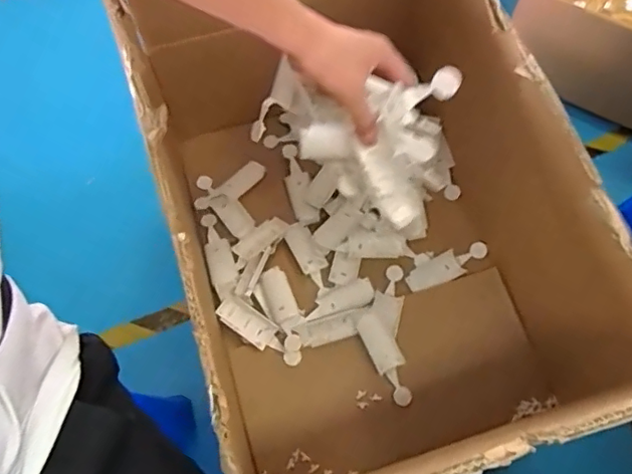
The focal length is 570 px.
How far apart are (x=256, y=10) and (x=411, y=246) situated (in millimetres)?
477

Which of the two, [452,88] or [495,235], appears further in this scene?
[495,235]

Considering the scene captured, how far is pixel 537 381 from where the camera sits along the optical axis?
753 millimetres

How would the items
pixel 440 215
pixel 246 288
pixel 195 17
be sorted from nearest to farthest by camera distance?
pixel 195 17
pixel 246 288
pixel 440 215

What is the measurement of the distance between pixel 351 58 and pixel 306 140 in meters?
0.09

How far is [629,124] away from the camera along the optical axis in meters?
1.23

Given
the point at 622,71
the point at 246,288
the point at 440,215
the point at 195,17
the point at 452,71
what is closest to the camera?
the point at 452,71

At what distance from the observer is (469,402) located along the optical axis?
763 millimetres

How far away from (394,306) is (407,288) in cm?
4.1

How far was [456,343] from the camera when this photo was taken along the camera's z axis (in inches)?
31.87

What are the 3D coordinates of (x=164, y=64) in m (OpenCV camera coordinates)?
(-0.210, -0.238, 0.783)

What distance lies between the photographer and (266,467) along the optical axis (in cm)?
74.4

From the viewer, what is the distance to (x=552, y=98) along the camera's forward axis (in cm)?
49.9

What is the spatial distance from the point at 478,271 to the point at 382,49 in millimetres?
421

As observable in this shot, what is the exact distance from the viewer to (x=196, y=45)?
0.76m

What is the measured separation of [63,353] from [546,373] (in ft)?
1.93

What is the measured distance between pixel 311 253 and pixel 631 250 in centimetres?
49.4

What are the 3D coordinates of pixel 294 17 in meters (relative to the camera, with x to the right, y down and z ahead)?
(-0.019, -0.196, 0.510)

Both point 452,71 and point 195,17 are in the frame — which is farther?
point 195,17

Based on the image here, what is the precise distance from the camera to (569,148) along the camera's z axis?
484 mm

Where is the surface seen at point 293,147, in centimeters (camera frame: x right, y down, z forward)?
(-3.6, -14.7, 93.0)

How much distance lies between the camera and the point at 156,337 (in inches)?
42.24
